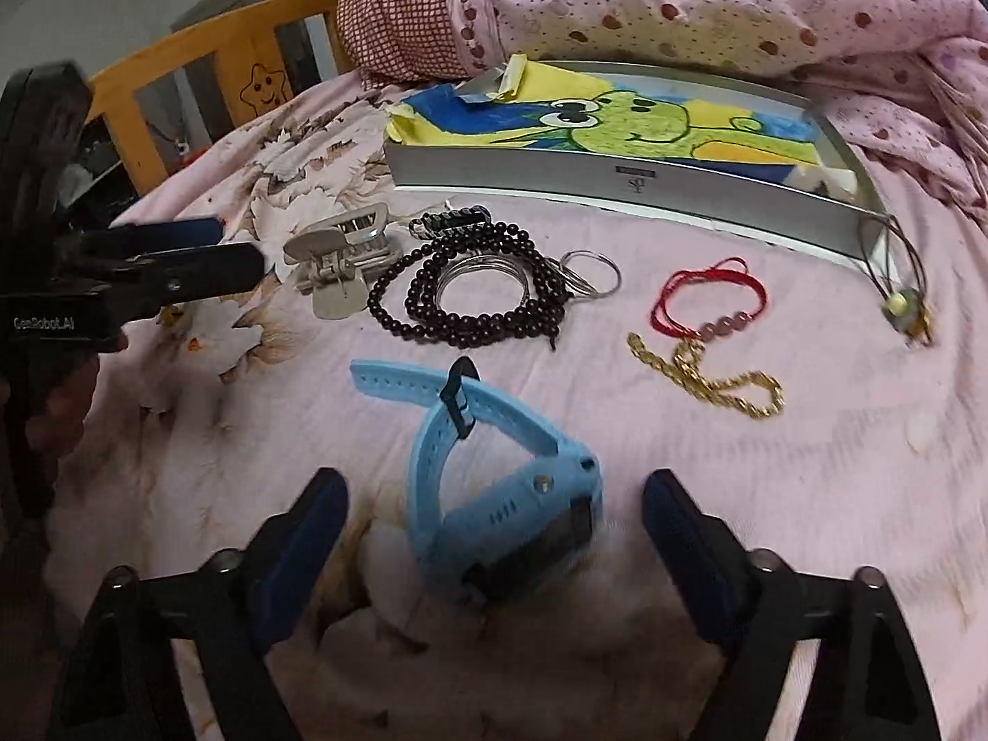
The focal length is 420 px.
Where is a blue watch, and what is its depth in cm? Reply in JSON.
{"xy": [488, 549], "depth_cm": 9.1}
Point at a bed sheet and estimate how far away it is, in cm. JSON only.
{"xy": [225, 432], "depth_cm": 15.7}
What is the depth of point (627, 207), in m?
0.231
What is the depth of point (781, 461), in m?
0.120
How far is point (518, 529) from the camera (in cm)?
9.3
